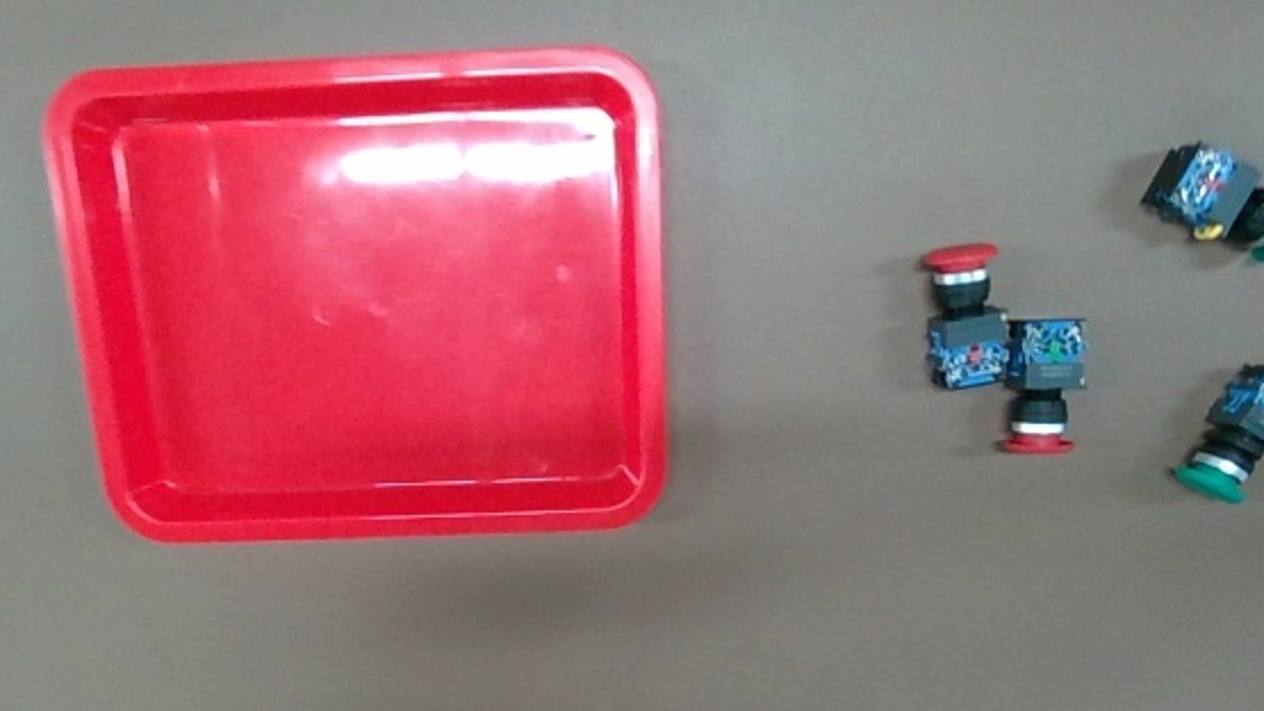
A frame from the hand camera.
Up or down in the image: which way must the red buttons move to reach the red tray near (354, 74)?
Up

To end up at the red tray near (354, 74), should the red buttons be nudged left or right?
Left

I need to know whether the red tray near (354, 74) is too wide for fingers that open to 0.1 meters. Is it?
Yes

